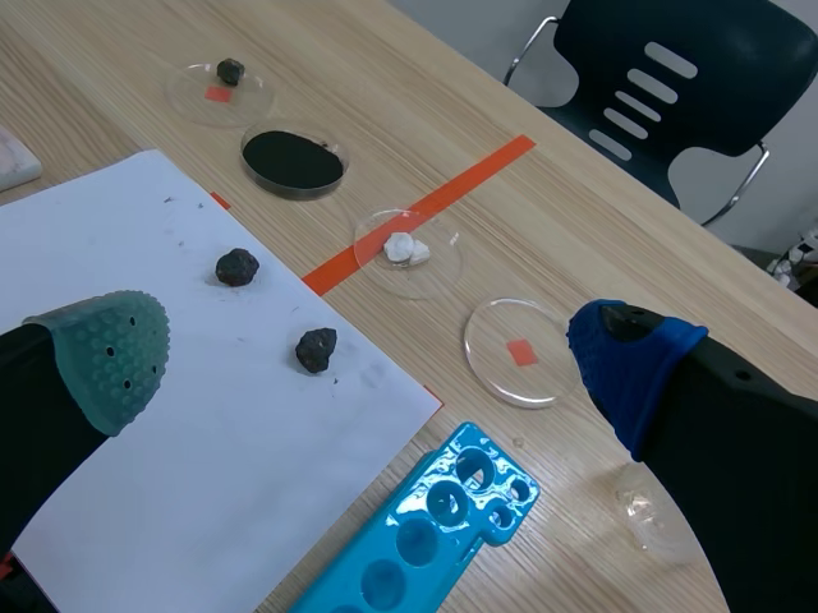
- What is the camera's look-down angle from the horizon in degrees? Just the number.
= 53
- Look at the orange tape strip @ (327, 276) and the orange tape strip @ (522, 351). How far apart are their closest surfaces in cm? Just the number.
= 12.1
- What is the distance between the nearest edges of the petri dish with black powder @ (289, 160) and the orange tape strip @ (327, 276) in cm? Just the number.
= 4.8
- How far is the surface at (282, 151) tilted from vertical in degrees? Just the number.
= 87
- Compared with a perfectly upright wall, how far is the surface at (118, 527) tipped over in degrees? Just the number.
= 90
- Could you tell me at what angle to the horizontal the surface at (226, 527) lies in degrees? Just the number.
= 1
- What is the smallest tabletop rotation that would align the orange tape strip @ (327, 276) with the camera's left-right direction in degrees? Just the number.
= 49
